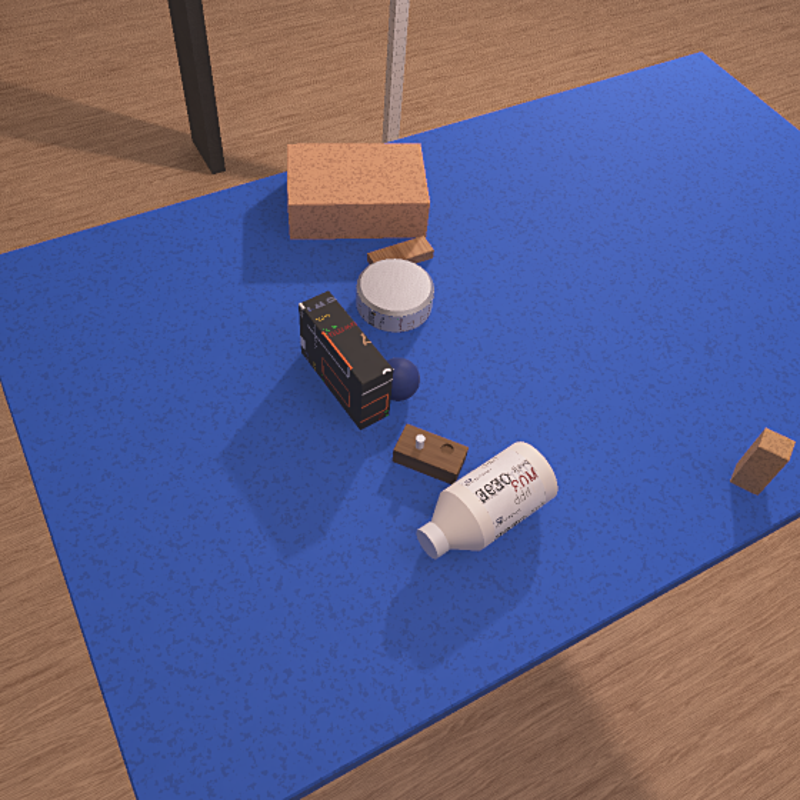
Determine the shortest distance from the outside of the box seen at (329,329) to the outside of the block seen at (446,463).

0.03m

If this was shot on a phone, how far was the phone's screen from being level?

35°

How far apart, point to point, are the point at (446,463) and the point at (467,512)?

0.08m

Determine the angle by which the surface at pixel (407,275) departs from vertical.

90°

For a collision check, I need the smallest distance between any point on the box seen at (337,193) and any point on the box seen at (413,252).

0.01m

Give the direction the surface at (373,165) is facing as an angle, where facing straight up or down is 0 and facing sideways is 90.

0°

